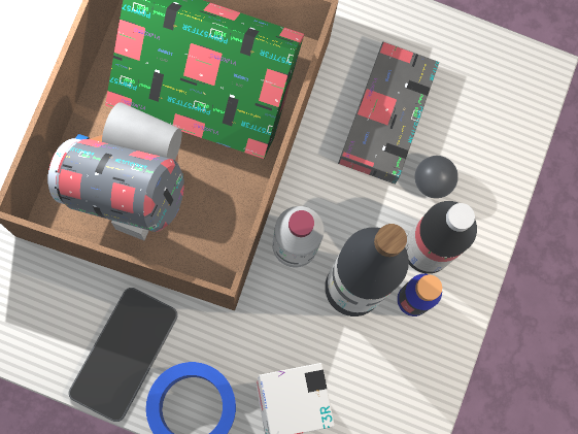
Relative to the camera, the box at (202,67) sits at a depth of 109.8 centimetres.
Measured in 3D, the distance from the cup at (141,132) to point (97,385) is 31.9 centimetres.
The cup at (141,132) lies at roughly 106.0 centimetres from the camera.
Looking through the camera, the bottle at (368,269) is about 93.8 centimetres away.
distance from the bottle at (368,269) to the box at (202,67) is roughly 34.6 centimetres
The camera is separated from point (337,391) by 112.8 centimetres.
